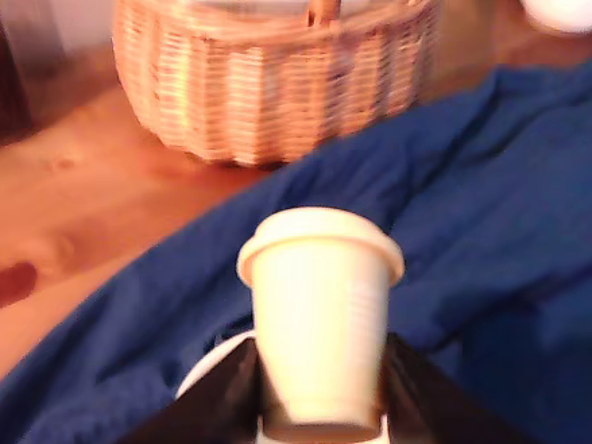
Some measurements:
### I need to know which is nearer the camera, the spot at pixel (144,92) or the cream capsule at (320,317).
The cream capsule at (320,317)

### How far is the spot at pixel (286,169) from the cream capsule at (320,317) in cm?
25.1 centimeters

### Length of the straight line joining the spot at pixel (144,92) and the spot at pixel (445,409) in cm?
33.1 centimeters

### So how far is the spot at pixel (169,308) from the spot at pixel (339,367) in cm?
21.0 centimeters

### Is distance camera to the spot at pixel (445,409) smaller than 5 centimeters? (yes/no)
No

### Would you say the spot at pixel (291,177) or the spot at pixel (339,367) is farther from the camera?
The spot at pixel (291,177)

